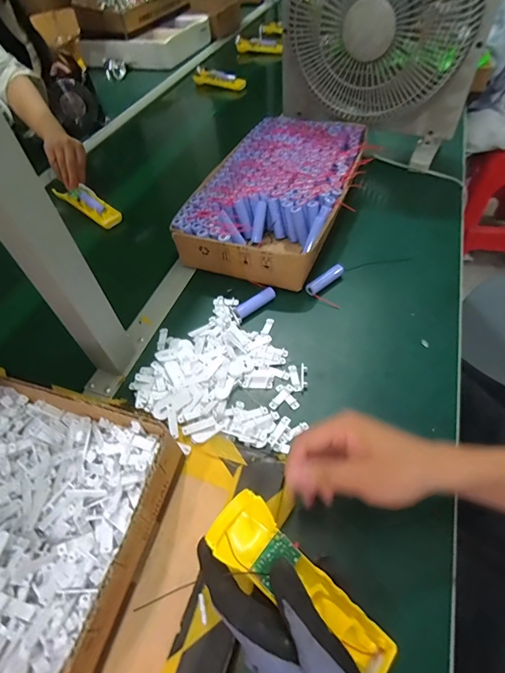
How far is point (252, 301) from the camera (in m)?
0.53
